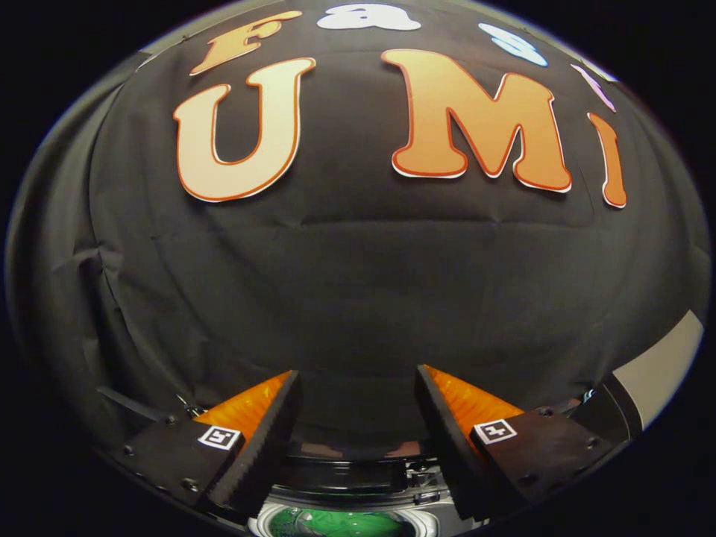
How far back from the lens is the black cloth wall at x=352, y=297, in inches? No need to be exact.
16 inches.
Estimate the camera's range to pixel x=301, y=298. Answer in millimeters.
400 millimeters.
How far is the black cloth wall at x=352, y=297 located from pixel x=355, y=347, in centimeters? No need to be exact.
12 centimeters.
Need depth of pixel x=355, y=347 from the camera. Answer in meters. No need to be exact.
0.43 meters.
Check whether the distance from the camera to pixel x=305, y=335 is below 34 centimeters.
No.
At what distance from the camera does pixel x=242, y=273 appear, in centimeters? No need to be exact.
39 centimeters.
